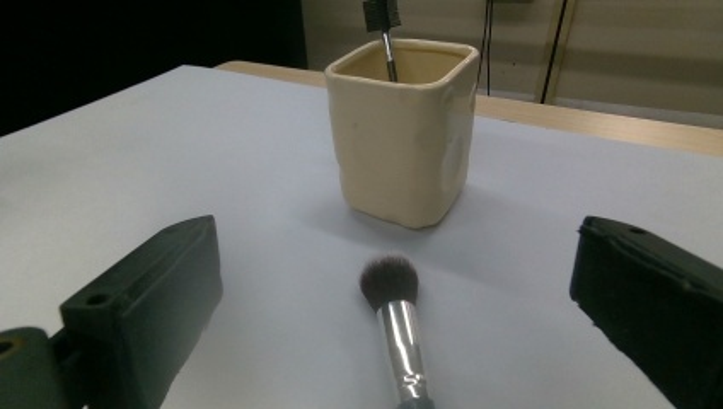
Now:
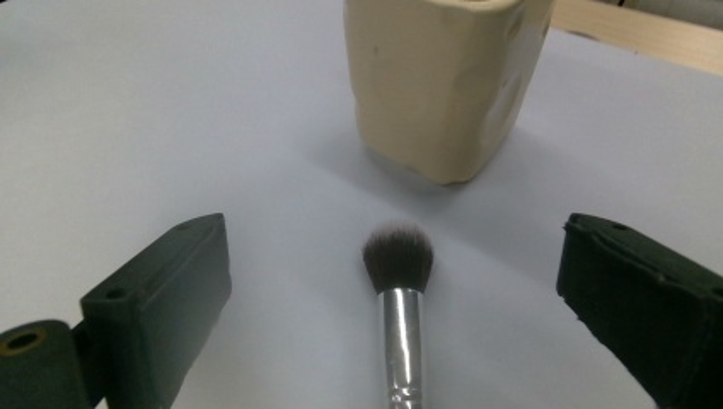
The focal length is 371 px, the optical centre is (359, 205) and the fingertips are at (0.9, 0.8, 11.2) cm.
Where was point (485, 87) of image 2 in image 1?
[436, 142]
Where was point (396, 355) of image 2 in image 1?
[398, 352]
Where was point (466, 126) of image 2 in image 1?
[427, 174]
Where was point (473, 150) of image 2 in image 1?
[436, 194]
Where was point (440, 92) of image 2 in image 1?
[405, 149]
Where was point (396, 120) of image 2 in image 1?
[374, 177]
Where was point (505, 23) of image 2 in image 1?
[442, 95]
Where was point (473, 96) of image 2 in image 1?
[429, 149]
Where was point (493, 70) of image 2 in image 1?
[440, 129]
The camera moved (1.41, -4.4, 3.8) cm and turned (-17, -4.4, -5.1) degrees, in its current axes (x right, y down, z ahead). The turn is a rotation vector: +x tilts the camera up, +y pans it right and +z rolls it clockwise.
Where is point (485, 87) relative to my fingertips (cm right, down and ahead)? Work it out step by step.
In image 1: (436, 142)
Lens distortion: small
Corrected for the turn = (436, 142) rotated by (17, 4.4, 5.1) degrees = (487, 26)
Disparity in y = 26 - 87 = -61 px
Pixels from centre = 26 - 205 = -179 px
Depth = (focal length * move down - pixels from centre * move ahead) / disparity = (371 * (-4.4) - (-179) * 3.8) / (-61) = (-1632.4 - (-680.2)) / (-61) = -952.2 / (-61) = 15.6 cm
Right of the camera = (x - centre x) * depth / focal length = (485 - 359) * 15.6 / 371 = 5.3 cm
Down from the camera = (y - centre y) * depth / focal length = (87 - 205) * 15.6 / 371 = -5.0 cm
From the fingertips = (right, down, depth) - fingertips = (5.3, -5.0, 15.6) - (0.9, 0.8, 11.2) = (4.4, -5.8, 4.4) cm
Between the fingers? no
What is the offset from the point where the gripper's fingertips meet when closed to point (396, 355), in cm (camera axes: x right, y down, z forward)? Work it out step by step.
In image 1: (398, 352)
Lens distortion: small
Corrected for the turn = (398, 352) rotated by (17, 4.4, 5.1) degrees = (416, 240)
Disparity in y = 240 - 355 = -115 px
Pixels from centre = 240 - 205 = 35 px
Depth = (focal length * move down - pixels from centre * move ahead) / disparity = (371 * (-4.4) - 35 * 3.8) / (-115) = (-1632.4 - 133) / (-115) = -1765.4 / (-115) = 15.4 cm
Right of the camera = (x - centre x) * depth / focal length = (396 - 359) * 15.4 / 371 = 1.5 cm
Down from the camera = (y - centre y) * depth / focal length = (355 - 205) * 15.4 / 371 = 6.2 cm
From the fingertips = (right, down, depth) - fingertips = (1.5, 6.2, 15.4) - (0.9, 0.8, 11.2) = (0.6, 5.4, 4.2) cm
Between the fingers? no
